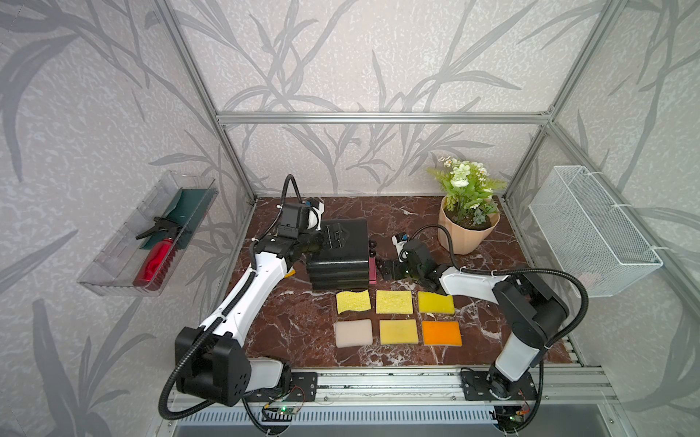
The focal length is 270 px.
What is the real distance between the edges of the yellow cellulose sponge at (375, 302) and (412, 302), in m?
0.12
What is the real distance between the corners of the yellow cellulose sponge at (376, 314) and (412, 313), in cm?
11.9
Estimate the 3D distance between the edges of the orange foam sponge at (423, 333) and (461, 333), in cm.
11.8
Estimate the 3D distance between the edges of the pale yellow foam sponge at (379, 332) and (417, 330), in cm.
11.6
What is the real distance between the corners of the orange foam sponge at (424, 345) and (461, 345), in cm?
11.1
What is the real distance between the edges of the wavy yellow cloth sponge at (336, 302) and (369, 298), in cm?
11.1
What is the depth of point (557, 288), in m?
0.97
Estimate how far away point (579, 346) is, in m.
0.86
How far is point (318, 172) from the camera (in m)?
1.17
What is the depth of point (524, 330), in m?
0.49
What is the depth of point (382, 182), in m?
1.23
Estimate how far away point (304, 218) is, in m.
0.64
